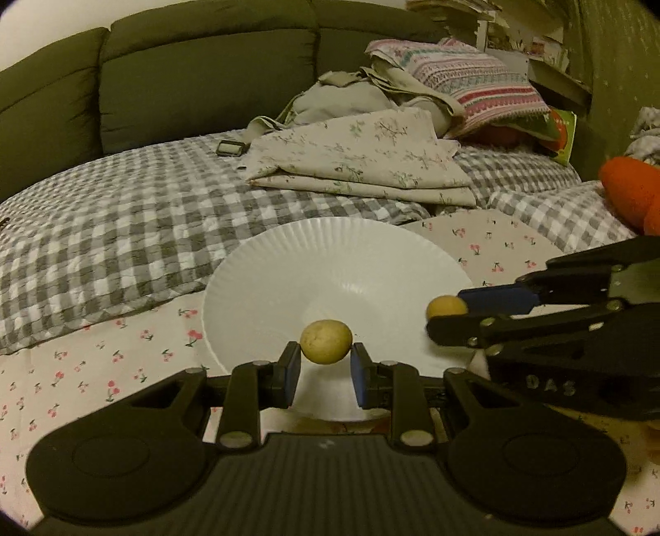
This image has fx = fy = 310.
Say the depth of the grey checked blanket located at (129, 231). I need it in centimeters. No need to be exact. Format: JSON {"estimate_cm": 26}
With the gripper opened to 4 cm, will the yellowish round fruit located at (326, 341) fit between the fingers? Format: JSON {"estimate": true}
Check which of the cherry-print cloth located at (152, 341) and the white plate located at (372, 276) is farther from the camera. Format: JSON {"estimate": "white plate"}
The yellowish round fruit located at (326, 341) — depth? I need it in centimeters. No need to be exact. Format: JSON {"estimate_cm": 14}
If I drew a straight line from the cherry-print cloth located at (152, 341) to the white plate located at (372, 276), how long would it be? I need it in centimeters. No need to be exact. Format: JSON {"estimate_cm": 20}
